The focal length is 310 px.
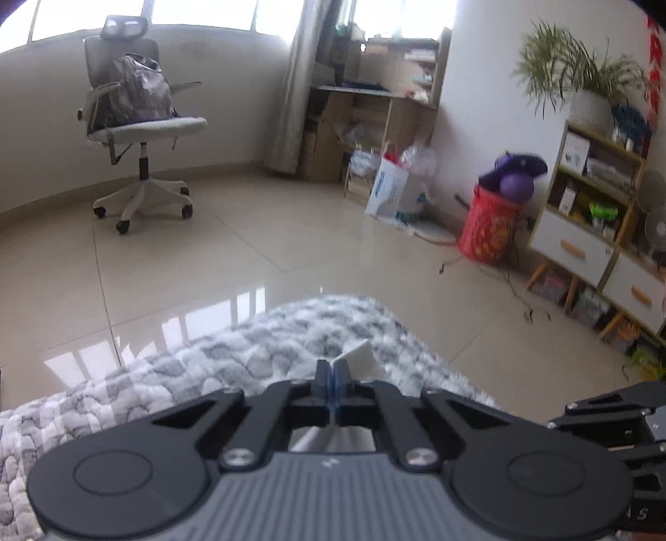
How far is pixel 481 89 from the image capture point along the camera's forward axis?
4.224 feet

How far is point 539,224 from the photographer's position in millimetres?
1095

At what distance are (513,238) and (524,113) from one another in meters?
0.67

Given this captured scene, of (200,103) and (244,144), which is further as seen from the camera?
(244,144)

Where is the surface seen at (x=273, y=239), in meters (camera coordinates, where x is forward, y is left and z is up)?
(1.303, 0.238, 0.234)

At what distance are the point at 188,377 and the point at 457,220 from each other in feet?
5.83

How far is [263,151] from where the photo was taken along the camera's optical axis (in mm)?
2151

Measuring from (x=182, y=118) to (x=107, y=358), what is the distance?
112.2 cm

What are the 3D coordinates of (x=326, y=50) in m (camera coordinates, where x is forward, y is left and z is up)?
(1.835, 0.020, 1.847)

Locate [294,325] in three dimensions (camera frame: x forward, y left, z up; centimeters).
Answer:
(23.1, 2.6, -2.3)

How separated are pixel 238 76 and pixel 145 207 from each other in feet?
3.79

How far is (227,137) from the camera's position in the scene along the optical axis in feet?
6.25

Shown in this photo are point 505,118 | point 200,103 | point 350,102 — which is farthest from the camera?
point 350,102

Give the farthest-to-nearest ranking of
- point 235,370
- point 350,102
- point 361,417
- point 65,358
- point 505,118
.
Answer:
point 350,102 > point 505,118 > point 65,358 > point 235,370 > point 361,417

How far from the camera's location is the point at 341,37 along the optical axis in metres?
1.81

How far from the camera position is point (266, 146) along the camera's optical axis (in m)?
2.13

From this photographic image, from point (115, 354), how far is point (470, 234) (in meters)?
1.55

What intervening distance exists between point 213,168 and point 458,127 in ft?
5.32

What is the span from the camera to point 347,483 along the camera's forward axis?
0.05m

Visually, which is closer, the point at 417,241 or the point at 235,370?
the point at 235,370

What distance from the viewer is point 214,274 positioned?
3.349ft

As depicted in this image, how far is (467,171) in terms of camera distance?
5.057 ft

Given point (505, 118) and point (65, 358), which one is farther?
point (505, 118)
